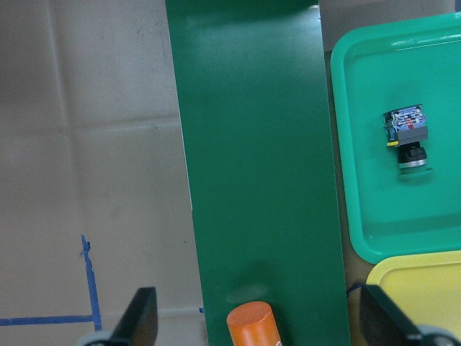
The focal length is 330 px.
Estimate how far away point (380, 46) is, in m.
0.371
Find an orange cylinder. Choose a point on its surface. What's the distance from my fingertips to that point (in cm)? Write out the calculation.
Where the fingertips would meet: at (257, 296), depth ≈ 16.0 cm
Orange cylinder: at (252, 324), depth ≈ 31.7 cm
Ahead = object depth - fingertip depth = 31.7 - 16.0 = 15.7 cm
Right of the fingertips ≈ 0.6 cm
Down from the fingertips ≈ 8.7 cm
Straight-line distance = √(ahead² + right² + down²) = √(15.7² + 0.6² + 8.7²) = 18.0 cm
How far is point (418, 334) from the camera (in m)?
0.110
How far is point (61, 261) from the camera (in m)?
0.433
